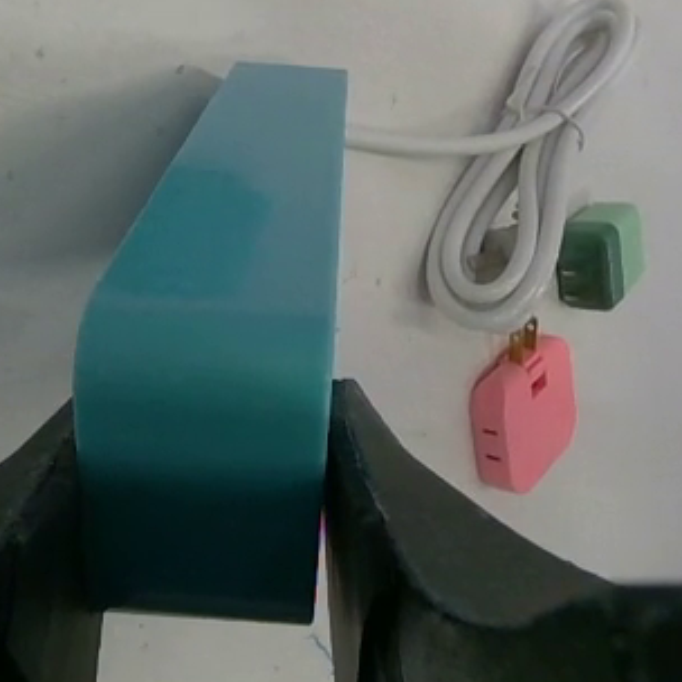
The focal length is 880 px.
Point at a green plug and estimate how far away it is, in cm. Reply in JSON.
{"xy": [602, 245], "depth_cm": 40.3}
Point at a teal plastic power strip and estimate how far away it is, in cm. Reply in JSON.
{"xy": [207, 328], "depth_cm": 10.5}
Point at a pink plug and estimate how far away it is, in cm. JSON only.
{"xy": [521, 400], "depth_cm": 37.1}
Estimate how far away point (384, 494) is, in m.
0.094
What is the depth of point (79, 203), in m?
0.219
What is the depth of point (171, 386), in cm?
10.3
